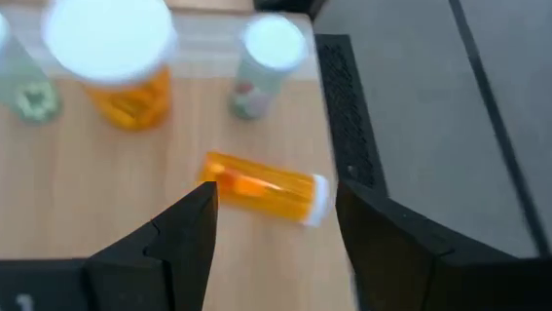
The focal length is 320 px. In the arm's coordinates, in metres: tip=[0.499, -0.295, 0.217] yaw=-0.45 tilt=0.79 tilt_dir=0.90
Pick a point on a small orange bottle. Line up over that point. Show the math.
Small orange bottle: at (263, 186)
Where the gripper would land: (243, 220)
Offset right in the picture ≈ 0.011 m
Offset up in the picture ≈ 0.017 m
Picture right, in the arm's axes = (cos(yaw), sin(yaw)) = (cos(-0.45), sin(-0.45)) = (0.900, -0.435)
Picture up, in the arm's axes = (-sin(yaw), cos(yaw)) = (0.435, 0.900)
Move = offset right × picture right + offset up × picture up = 0.011 × (0.900, -0.435) + 0.017 × (0.435, 0.900) = (0.017, 0.011) m
Target = tip + move = (0.499, -0.295) + (0.017, 0.011) = (0.516, -0.284) m
Length of the move = √(0.017² + 0.011²) = 0.02025 m
Lined up to begin with (within 0.02 m)? 0.02025 ≥ 0.02, so no
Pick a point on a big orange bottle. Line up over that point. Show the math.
Big orange bottle: at (118, 56)
Where the gripper would land: (243, 220)
Offset right in the picture ≈ -0.058 m
Offset up in the picture ≈ 0.042 m
Picture right, in the arm's axes = (cos(yaw), sin(yaw)) = (cos(-0.45), sin(-0.45)) = (0.900, -0.435)
Picture up, in the arm's axes = (-sin(yaw), cos(yaw)) = (0.435, 0.900)
Move = offset right × picture right + offset up × picture up = -0.058 × (0.900, -0.435) + 0.042 × (0.435, 0.900) = (-0.034, 0.063) m
Target = tip + move = (0.499, -0.295) + (-0.034, 0.063) = (0.465, -0.232) m
Length of the move = √((-0.034)² + 0.063²) = 0.072 m
Lined up to begin with (within 0.02 m)? 0.072 ≥ 0.02, so no
